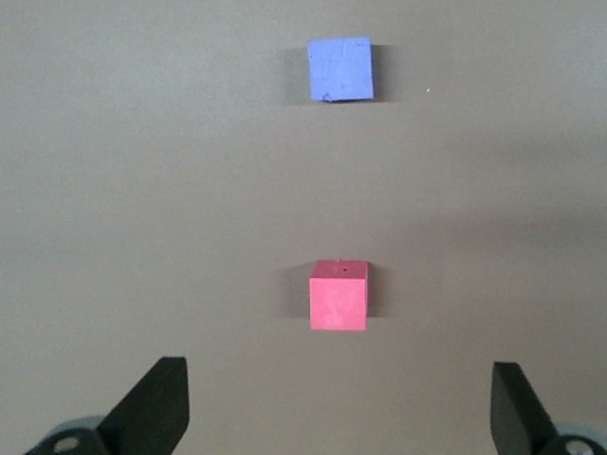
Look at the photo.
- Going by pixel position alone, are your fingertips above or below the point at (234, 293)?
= below
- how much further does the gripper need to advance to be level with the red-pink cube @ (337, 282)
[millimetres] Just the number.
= 381
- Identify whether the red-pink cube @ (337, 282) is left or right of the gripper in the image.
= left
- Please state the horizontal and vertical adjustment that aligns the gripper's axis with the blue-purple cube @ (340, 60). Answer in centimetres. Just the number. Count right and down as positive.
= -2.2, -16.4
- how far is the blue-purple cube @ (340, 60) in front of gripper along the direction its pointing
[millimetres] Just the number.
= 356
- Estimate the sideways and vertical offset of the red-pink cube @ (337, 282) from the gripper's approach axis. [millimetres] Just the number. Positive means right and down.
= -28, 64
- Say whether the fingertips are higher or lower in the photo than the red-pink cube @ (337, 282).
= lower
